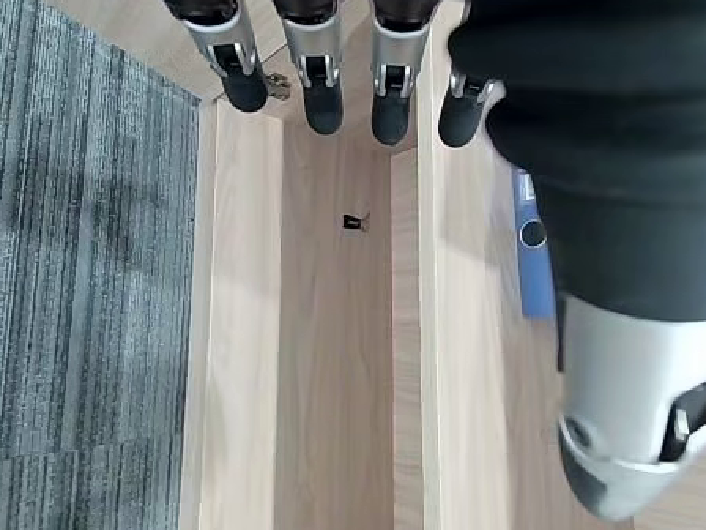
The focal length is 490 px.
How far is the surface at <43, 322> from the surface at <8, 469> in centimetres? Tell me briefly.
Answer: Around 16.5cm, point to point.
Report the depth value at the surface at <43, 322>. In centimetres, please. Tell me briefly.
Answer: Estimated at 59.5cm.
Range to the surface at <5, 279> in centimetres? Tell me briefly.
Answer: Close to 57.3cm.
